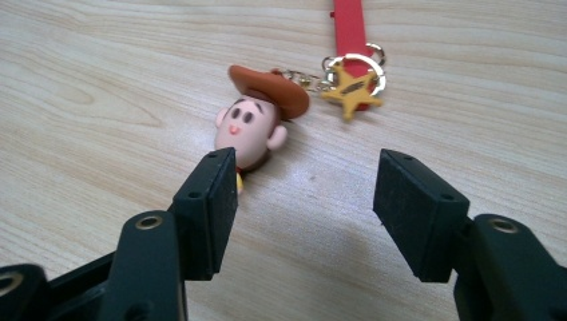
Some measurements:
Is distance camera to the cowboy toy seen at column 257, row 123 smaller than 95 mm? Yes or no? No.
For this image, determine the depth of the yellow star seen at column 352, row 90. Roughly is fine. 145 mm.
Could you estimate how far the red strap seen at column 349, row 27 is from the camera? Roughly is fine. 175 mm.
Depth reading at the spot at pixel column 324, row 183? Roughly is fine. 132 mm.
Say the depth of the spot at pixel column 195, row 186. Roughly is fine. 73 mm.
